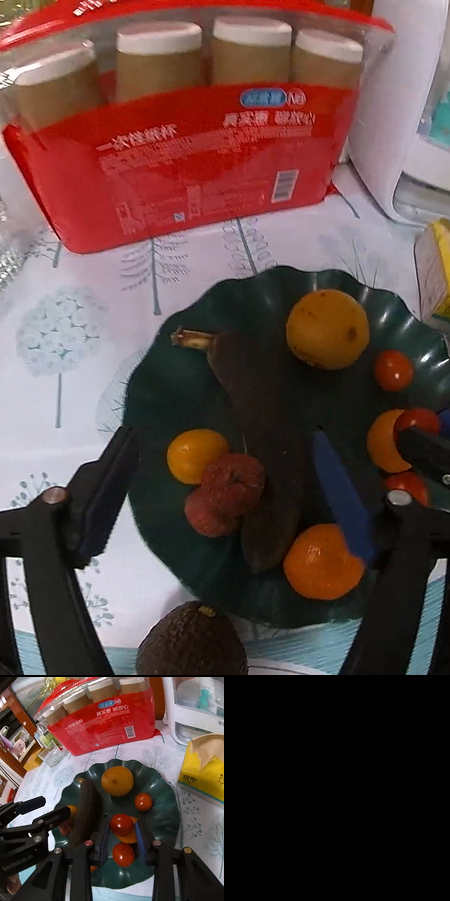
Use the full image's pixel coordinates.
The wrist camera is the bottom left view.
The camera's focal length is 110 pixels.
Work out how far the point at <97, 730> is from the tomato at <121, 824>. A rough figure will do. roughly 23 cm
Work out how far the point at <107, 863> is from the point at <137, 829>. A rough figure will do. roughly 10 cm
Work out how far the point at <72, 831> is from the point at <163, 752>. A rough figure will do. roughly 26 cm
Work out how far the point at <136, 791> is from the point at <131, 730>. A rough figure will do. roughly 17 cm
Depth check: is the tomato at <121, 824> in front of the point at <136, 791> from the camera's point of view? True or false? true
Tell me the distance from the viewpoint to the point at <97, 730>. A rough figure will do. roughly 24 cm
